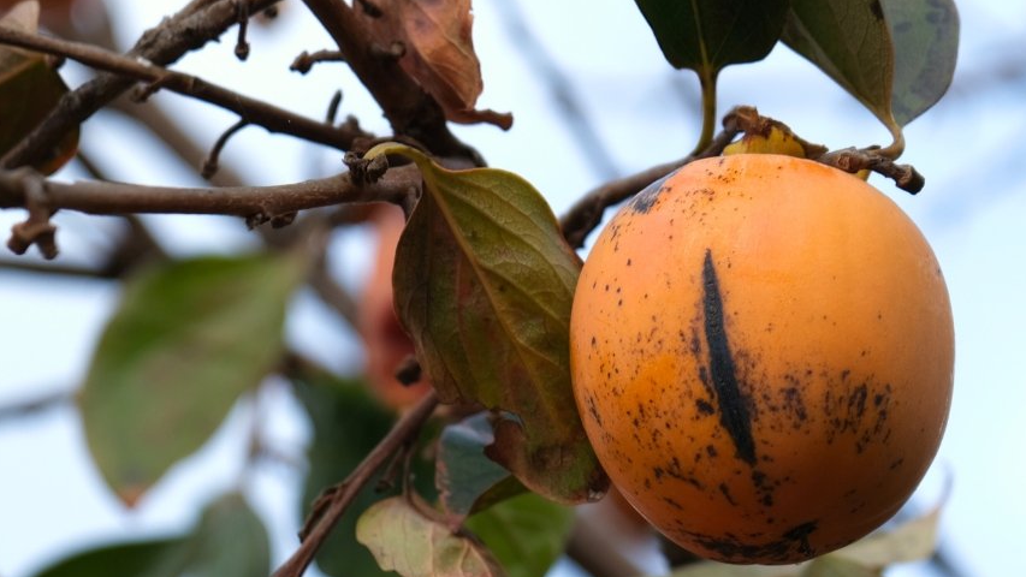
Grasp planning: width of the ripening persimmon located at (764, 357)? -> 0.068 m
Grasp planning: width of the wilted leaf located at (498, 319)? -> 0.033 m
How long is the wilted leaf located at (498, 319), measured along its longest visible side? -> 0.074 m
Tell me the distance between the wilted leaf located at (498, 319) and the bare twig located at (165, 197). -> 0.068 m
